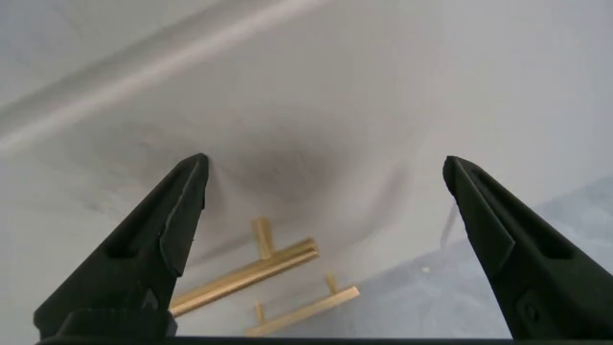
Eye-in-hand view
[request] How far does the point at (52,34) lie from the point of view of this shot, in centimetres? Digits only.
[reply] 10.2
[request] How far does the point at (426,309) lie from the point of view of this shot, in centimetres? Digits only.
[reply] 57.3
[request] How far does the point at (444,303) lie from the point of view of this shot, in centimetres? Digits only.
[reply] 56.8
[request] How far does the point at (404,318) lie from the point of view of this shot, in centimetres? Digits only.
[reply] 57.6
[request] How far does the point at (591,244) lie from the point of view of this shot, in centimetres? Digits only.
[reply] 54.9
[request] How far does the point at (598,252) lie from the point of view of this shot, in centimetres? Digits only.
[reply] 54.1
